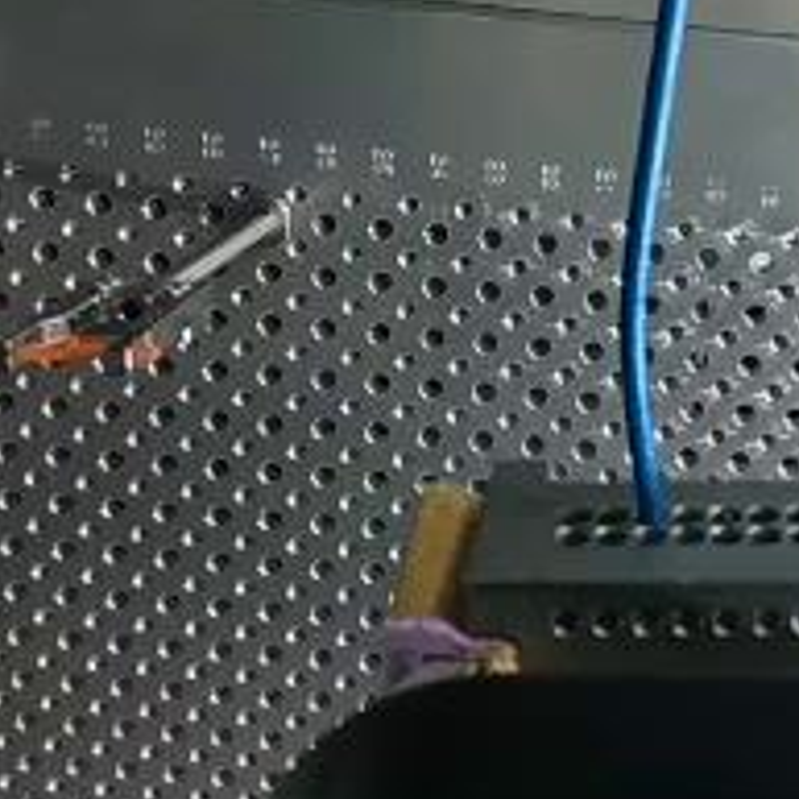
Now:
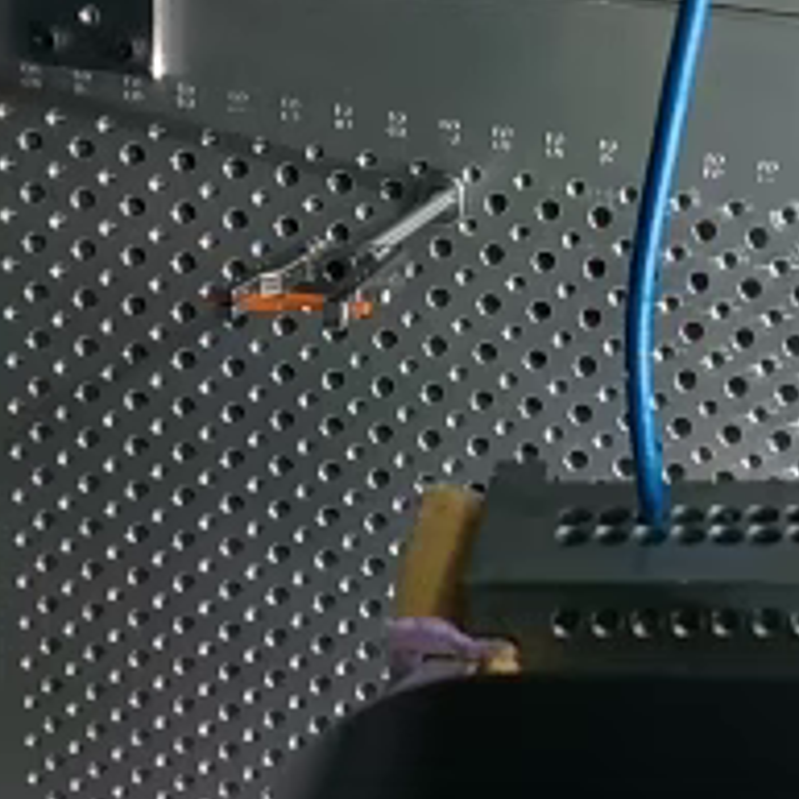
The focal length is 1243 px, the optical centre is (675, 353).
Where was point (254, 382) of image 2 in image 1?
[78, 423]
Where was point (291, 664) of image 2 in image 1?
[140, 713]
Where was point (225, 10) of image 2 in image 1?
[19, 32]
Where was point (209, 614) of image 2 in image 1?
[48, 667]
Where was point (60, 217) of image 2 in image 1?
out of view
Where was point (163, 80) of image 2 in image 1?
out of view
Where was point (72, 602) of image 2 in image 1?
out of view
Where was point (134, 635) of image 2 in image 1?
out of view
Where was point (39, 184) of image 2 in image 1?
out of view
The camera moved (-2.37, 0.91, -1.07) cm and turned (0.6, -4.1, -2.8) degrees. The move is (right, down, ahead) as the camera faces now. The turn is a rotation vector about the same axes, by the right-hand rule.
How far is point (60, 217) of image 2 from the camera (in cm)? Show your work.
In image 1: out of view, so can't triangulate
Depth ≈ 48.7 cm
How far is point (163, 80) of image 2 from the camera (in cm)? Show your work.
In image 1: out of view, so can't triangulate
Depth ≈ 46.6 cm
